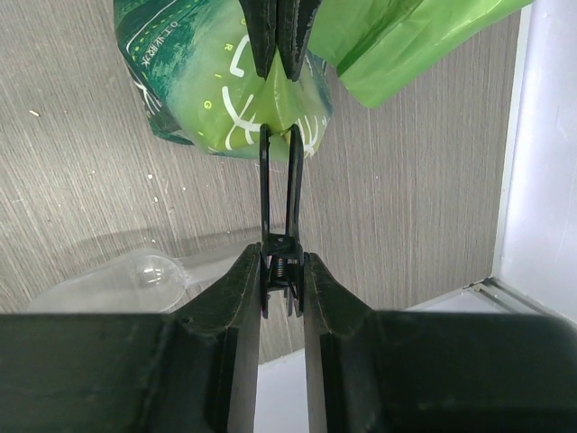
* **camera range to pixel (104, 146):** 290 millimeters
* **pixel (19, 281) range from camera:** 302 millimeters
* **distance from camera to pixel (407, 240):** 441 millimeters
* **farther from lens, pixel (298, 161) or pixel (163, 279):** pixel (163, 279)
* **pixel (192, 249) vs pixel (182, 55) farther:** pixel (192, 249)
